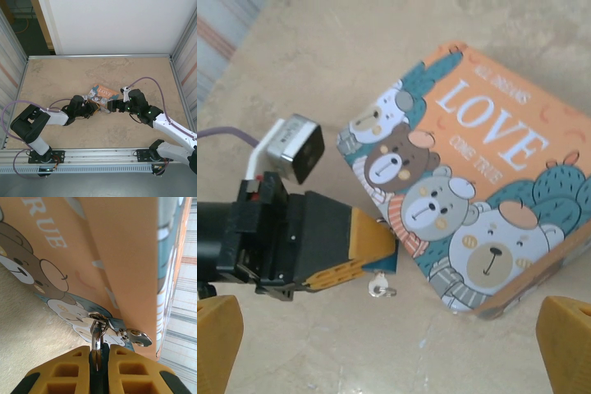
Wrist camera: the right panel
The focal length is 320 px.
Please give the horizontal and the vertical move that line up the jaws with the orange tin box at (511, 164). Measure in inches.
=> right: 2.9 inches and up: 0.1 inches
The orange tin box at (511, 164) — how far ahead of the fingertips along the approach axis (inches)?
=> 4.4 inches
